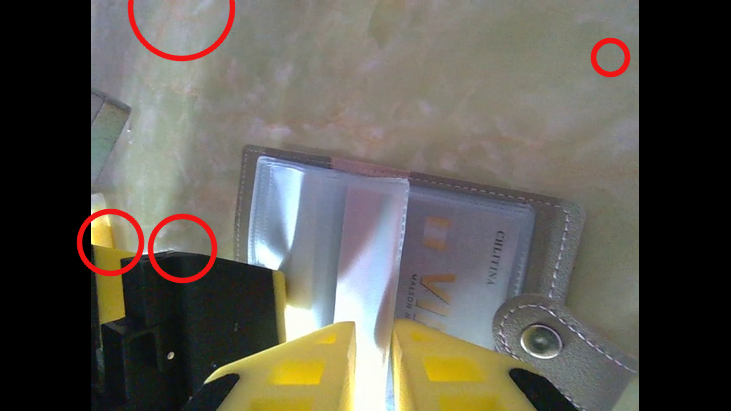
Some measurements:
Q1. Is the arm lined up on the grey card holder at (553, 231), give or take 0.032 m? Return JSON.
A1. {"answer": false}

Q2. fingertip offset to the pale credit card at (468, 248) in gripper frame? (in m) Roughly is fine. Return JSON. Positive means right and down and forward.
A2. {"right_m": 0.03, "down_m": -0.01, "forward_m": 0.03}

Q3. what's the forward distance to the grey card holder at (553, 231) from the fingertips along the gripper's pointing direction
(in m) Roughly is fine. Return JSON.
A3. {"answer_m": 0.02}

